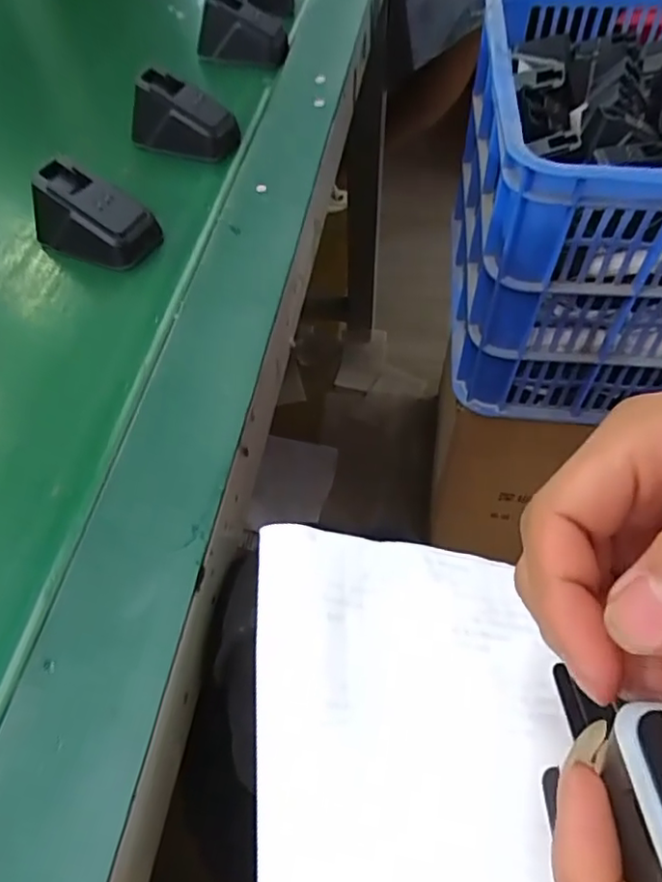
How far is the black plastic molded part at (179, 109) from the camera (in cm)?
41.8
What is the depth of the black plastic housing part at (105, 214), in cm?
35.8
